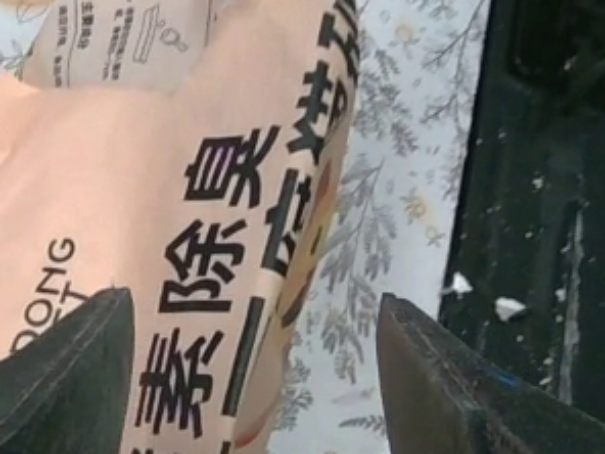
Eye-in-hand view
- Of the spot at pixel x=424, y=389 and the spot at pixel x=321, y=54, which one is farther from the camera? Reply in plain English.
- Of the spot at pixel x=321, y=54 and the spot at pixel x=424, y=389, the camera is farther from the spot at pixel x=321, y=54.
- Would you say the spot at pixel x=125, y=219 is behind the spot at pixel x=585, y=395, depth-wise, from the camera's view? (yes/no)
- No.
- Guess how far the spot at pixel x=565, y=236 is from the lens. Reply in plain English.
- The distance between the lens and the spot at pixel x=565, y=236 is 42.0 centimeters.
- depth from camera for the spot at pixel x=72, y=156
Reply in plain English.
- Seen from the camera, the spot at pixel x=72, y=156 lies at a depth of 21.0 centimeters.
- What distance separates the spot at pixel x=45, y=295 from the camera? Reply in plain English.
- The camera is separated from the spot at pixel x=45, y=295 by 19.2 centimeters.
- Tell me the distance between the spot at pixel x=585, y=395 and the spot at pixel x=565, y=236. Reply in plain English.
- The straight-line distance between the spot at pixel x=585, y=395 and the spot at pixel x=565, y=236 is 8.1 centimeters.
